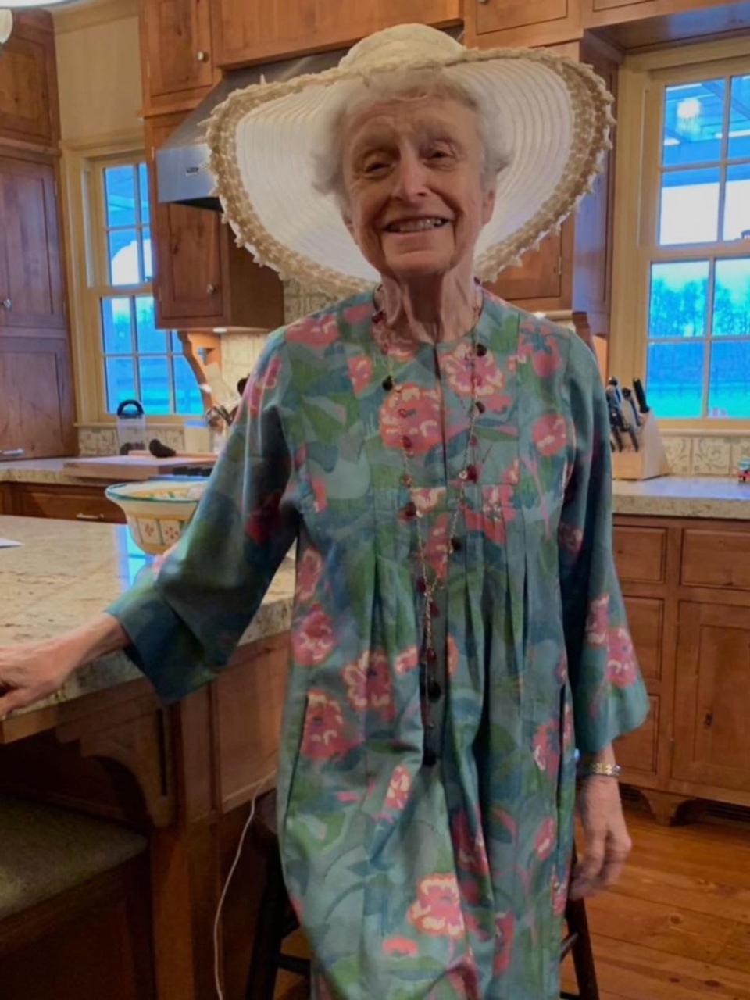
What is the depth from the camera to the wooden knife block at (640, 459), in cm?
288.9
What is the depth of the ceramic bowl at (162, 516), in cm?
134.4
